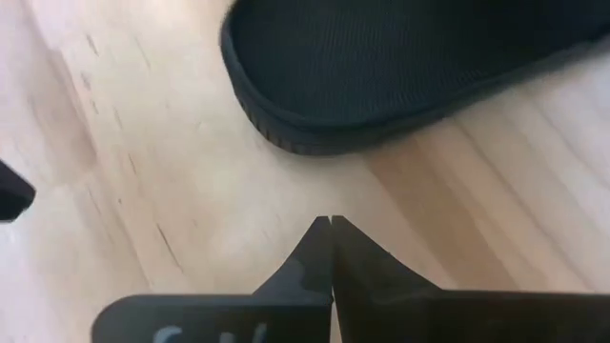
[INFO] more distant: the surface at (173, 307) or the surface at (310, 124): The surface at (310, 124)
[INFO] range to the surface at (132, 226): 14 cm
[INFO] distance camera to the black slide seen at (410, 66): 13 cm
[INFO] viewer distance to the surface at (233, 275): 14 cm
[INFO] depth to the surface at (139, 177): 15 cm
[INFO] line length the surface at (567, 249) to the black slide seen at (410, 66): 11 cm
